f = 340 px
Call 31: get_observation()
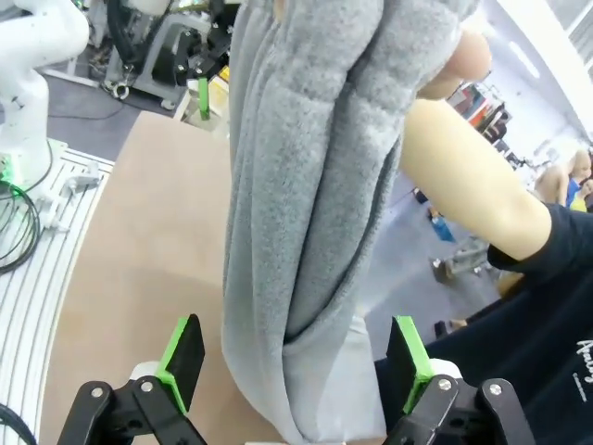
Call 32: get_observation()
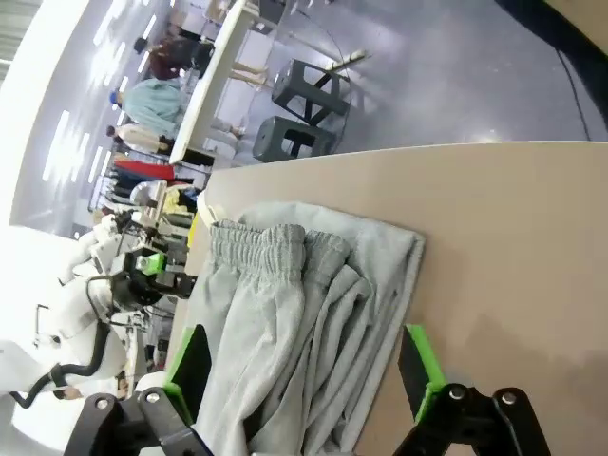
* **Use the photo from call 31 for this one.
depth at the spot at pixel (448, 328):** 2.40 metres
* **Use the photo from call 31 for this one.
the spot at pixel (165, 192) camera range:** 0.66 metres
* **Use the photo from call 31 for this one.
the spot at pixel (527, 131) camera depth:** 5.27 metres
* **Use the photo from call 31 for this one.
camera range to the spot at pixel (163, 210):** 0.63 metres
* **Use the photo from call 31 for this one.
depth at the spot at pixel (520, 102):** 5.34 metres
